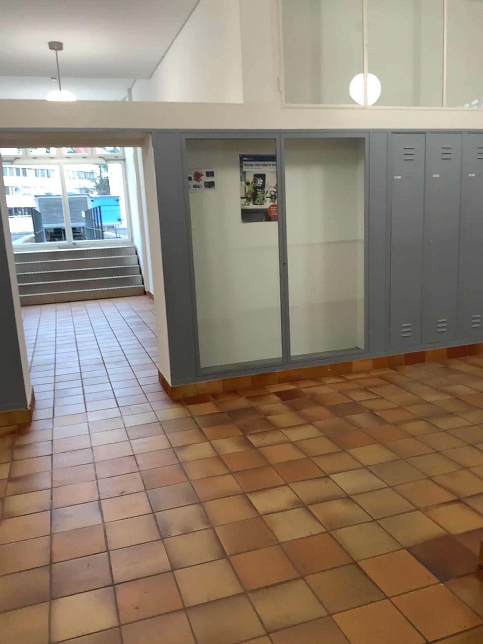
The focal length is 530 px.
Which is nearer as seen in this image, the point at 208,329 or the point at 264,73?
the point at 264,73

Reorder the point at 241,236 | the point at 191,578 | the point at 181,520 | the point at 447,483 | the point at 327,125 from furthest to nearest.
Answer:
the point at 241,236, the point at 327,125, the point at 447,483, the point at 181,520, the point at 191,578

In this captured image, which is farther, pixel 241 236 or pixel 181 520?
pixel 241 236

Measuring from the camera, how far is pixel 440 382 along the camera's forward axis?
4.55 metres

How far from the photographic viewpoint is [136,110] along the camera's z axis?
13.5ft

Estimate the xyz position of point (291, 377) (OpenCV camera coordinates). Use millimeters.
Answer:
(465, 565, 4840)

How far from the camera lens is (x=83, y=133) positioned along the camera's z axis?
4.03 m

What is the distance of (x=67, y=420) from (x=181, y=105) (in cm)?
262

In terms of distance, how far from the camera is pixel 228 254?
491cm

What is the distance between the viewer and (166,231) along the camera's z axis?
4.32 meters

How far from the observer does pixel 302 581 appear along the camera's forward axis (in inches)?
87.2

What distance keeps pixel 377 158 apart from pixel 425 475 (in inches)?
119

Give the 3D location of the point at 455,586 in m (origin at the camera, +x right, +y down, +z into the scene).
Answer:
(0.86, 1.08, 2.13)

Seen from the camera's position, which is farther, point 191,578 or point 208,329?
point 208,329

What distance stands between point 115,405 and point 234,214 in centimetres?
198

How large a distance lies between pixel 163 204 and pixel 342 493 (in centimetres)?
259

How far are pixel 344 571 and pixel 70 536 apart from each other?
4.29 feet

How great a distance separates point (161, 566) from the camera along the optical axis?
234cm

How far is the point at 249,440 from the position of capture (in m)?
3.62

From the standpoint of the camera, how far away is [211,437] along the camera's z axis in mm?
3691

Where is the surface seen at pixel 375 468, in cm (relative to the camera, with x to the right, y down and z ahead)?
(79, 90, 313)

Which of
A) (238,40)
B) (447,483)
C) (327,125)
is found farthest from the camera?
(327,125)

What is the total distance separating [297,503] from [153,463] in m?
0.99
